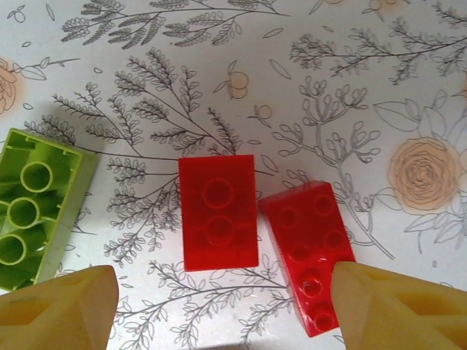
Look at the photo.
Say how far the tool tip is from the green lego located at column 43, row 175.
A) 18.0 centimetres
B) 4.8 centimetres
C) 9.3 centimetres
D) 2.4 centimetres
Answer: C
